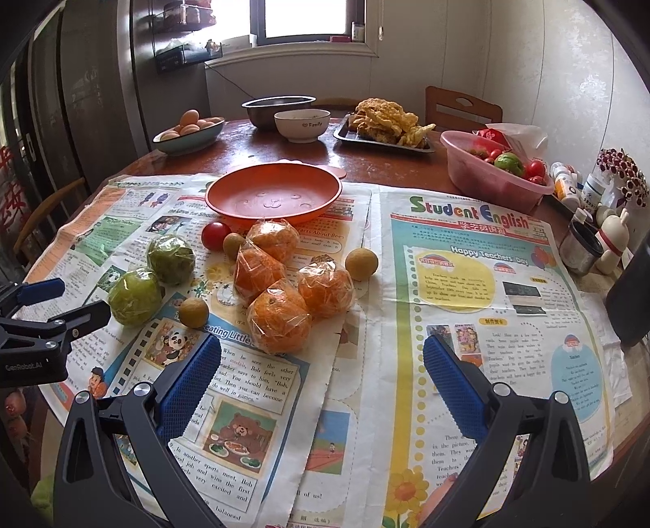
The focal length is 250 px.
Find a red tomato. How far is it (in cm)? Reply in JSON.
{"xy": [213, 235], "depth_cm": 21.4}
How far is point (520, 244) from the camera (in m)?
0.235
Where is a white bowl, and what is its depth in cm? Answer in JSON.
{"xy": [303, 125], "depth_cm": 40.2}
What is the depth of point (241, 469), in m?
0.100
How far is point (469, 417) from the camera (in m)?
0.061
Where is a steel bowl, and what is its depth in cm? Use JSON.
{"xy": [260, 111], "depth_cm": 47.3}
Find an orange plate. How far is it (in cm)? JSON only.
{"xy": [296, 193], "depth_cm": 29.2}
